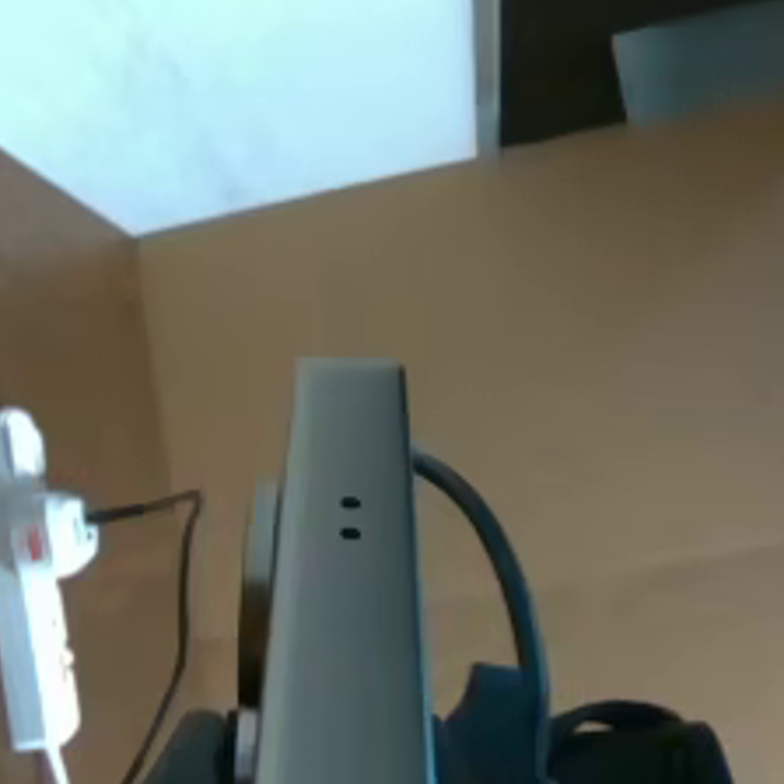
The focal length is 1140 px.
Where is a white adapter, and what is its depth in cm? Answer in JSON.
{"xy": [36, 533], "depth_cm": 66.8}
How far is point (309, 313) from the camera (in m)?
1.114
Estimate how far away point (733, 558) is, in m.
1.010
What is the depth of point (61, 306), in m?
0.922
